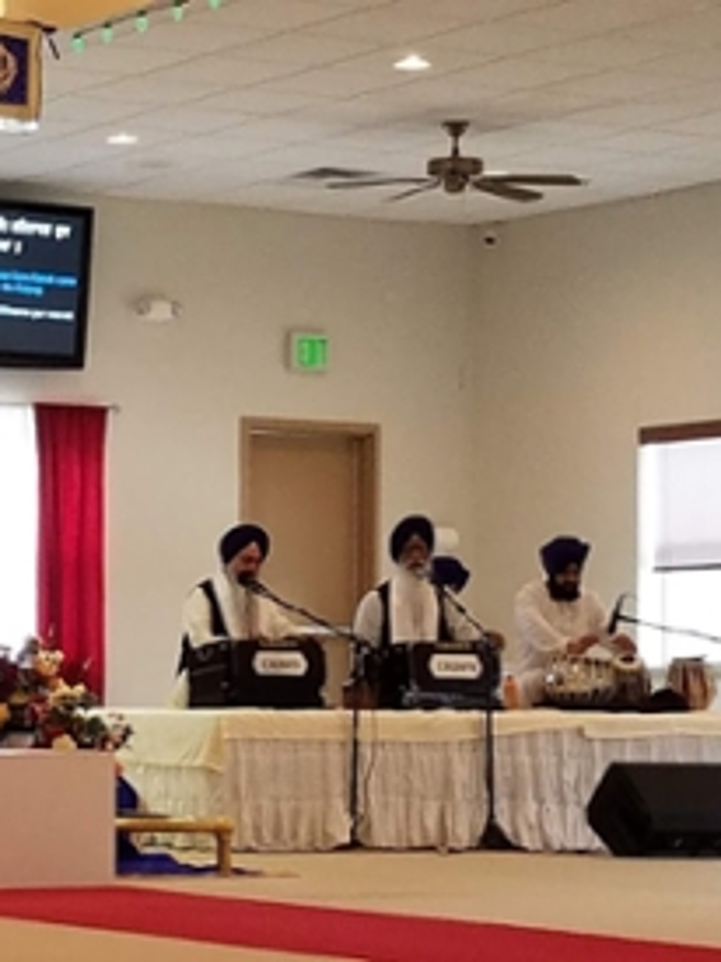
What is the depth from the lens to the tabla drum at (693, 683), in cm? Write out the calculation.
Edge pixels: (690, 656), (690, 710)
Real size across the line of sight: about 23.3 cm
Apparent size = 710 - 656 = 54 px
Focal length: about 2900 px
Distance = focal length * real size / apparent size = 2900 * 23.3 / 54 = 1251.3 cm
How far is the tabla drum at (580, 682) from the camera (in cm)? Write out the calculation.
Edge pixels: (543, 684), (617, 684)
Real size across the line of sight: about 31.0 cm
Apparent size = 617 - 543 = 74 px
Distance = focal length * real size / apparent size = 2900 * 31.0 / 74 = 1214.9 cm
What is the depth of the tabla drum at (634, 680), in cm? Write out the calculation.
Edge pixels: (629, 657), (637, 710)
Real size across the line of sight: about 22.4 cm
Apparent size = sqrt((637 - 629)^2 + (710 - 657)^2) = 54 px
Distance = focal length * real size / apparent size = 2900 * 22.4 / 54 = 1203.0 cm
